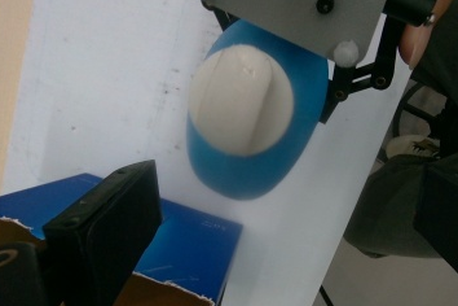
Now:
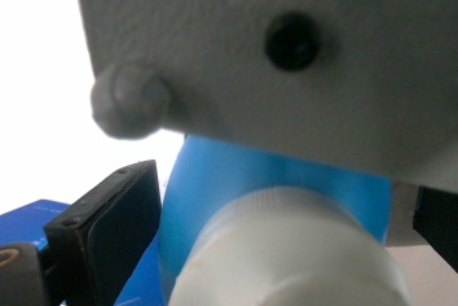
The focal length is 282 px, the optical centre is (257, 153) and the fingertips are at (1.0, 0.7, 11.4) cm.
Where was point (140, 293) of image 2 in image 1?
[170, 262]
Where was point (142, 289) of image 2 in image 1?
[172, 261]
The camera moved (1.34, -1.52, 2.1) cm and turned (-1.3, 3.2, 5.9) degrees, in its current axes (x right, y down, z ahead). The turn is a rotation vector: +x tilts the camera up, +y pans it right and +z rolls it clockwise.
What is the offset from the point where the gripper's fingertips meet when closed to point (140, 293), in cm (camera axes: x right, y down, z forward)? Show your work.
In image 1: (170, 262)
Lens distortion: small
Without the rotation = (170, 262) rotated by (1.3, -3.2, -5.9) degrees = (165, 266)
Disparity in y = 266 − 293 = -27 px
Pixels from centre = 266 − 153 = 113 px
Depth = (focal length × move down − pixels from centre × move ahead) / disparity = (282 × (-1.52) − 113 × 2.1) / (-27) = (-428.64 − 237.3) / (-27) = -665.94 / (-27) = 24.7 cm
Right of the camera ≈ -10.4 cm
Down from the camera ≈ 12.4 cm
From the fingertips = (right, down, depth) − fingertips = (-10.4, 12.4, 24.7) − (1.0, 0.7, 11.4) = (-11.4, 11.7, 13.3) cm
Would closing now pinch that exact spot? no
